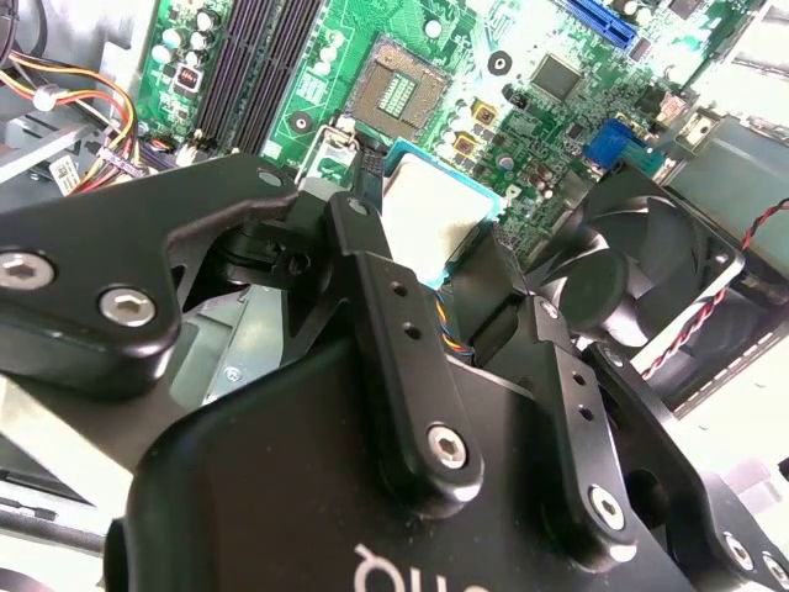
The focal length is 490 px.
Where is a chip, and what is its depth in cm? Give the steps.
Position in the image: (557, 79)
Opposite edges: (538, 67), (572, 89)
Span in the image = sqrt((572 - 538)**2 + (89 - 67)**2) = 40 px
Real span ~ 2.1 cm
Distance from the camera = focal length * real span / span in the image = 490 * 2.1 / 40 = 25.7 cm
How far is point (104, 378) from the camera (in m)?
0.062
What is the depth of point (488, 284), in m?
0.141
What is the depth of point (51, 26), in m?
0.243
